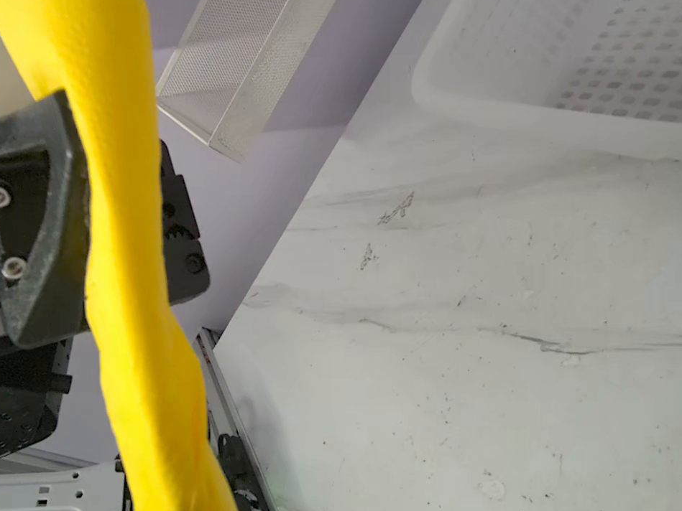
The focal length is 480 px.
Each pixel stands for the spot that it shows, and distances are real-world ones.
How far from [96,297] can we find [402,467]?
35.5 cm

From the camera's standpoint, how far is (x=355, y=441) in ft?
1.441

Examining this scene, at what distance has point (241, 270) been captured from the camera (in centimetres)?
71.5

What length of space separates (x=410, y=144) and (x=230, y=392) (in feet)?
1.170

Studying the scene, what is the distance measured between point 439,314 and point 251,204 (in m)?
0.347

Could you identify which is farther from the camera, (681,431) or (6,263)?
(681,431)

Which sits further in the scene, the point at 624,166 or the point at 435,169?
the point at 435,169

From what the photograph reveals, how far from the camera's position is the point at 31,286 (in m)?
0.118

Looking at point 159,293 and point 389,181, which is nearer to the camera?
point 159,293

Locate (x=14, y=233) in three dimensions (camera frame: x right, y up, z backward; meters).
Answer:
(-0.098, 0.006, -0.130)

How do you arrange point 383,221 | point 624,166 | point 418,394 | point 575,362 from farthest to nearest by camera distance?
point 383,221 → point 418,394 → point 624,166 → point 575,362

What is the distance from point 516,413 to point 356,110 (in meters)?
0.464

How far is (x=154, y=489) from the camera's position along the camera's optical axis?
0.089 metres

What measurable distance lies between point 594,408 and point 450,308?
12.8 cm

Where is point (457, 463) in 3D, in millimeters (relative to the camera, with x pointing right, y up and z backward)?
(80, -141, -370)

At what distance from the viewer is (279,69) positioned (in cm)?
49.5

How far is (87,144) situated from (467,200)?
1.342ft

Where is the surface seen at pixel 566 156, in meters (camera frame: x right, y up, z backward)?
(0.165, 0.070, -0.412)

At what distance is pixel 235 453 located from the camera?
535 millimetres

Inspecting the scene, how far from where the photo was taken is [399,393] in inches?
16.88

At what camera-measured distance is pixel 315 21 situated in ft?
1.647

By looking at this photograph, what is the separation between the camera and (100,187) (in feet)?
0.280

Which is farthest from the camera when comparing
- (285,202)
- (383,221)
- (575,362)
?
(285,202)
